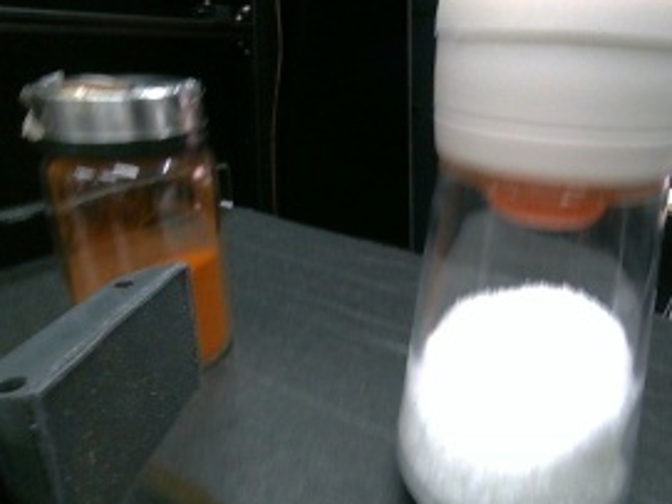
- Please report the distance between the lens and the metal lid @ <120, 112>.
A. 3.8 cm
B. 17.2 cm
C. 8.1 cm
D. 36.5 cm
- B
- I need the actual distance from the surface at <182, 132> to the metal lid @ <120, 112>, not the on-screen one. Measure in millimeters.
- 19 mm
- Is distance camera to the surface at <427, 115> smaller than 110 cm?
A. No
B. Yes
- A
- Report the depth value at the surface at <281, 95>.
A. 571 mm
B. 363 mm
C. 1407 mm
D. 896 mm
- C
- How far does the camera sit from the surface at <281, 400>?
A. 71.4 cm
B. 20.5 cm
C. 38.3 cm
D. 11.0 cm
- B
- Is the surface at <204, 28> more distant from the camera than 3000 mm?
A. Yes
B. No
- B
